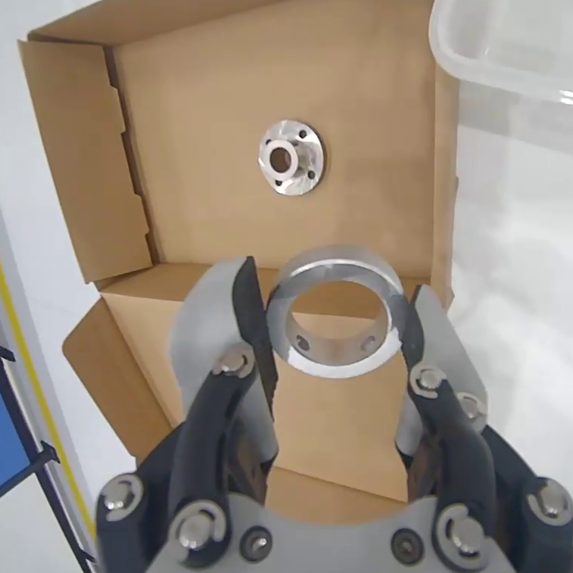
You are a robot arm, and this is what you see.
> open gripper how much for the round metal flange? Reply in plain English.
5.1 centimetres wide.
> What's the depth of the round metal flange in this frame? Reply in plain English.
The depth is 28.5 centimetres.
